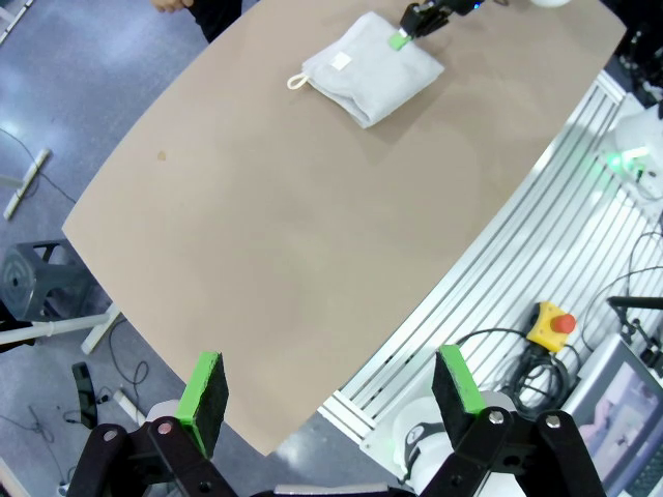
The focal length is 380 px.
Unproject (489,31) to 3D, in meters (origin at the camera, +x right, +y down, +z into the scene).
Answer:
(0.300, -0.425, 0.581)

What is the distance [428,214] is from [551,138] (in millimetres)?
278

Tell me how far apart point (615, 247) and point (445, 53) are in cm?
56.6

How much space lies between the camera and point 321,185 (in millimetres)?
591

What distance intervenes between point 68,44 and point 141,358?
6.395 ft

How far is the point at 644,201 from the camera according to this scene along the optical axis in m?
0.659

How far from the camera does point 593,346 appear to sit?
672 millimetres

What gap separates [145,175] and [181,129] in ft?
0.347

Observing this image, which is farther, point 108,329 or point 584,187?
point 108,329

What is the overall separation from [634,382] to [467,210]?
57.4 cm

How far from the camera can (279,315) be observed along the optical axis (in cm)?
58.6

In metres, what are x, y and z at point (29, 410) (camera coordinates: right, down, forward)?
(-1.812, 0.933, 1.588)

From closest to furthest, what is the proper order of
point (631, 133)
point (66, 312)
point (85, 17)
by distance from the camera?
point (631, 133), point (66, 312), point (85, 17)

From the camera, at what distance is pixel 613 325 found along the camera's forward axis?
671 mm

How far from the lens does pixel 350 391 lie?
0.711 m

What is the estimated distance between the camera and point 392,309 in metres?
0.573

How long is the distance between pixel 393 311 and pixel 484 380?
294mm

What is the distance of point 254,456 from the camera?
4.788 feet

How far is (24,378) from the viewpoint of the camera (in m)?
1.595

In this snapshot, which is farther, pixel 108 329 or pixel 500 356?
pixel 108 329

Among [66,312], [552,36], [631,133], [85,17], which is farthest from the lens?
[85,17]

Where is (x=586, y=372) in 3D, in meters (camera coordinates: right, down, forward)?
(0.535, 0.245, 0.633)

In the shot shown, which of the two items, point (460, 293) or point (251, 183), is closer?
point (251, 183)
